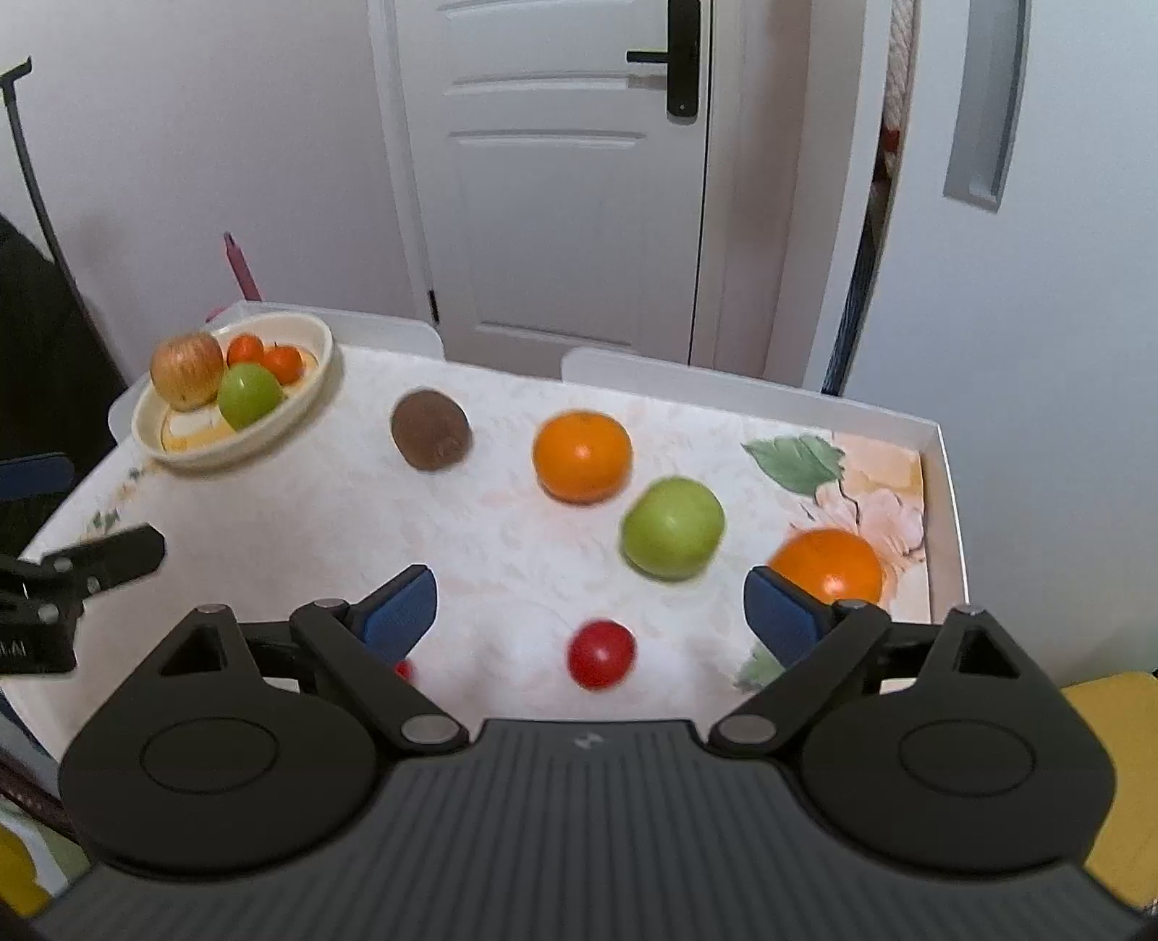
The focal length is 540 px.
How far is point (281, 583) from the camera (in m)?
0.280
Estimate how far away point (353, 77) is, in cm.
100.4
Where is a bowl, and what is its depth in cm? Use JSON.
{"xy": [323, 363], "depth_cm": 39.0}
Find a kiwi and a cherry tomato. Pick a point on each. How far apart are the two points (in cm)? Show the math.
Kiwi: pixel (431, 429), depth ~ 33.4 cm
Cherry tomato: pixel (601, 653), depth ~ 22.8 cm
Offset across the image ~ 14.7 cm
Depth offset = 33.4 - 22.8 = 10.6 cm
Total distance = sqrt(offset across the image**2 + depth offset**2) = sqrt(14.7**2 + 10.6**2) = 18.1 cm
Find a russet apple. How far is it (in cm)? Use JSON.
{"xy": [187, 370], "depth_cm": 36.2}
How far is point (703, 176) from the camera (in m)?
1.051
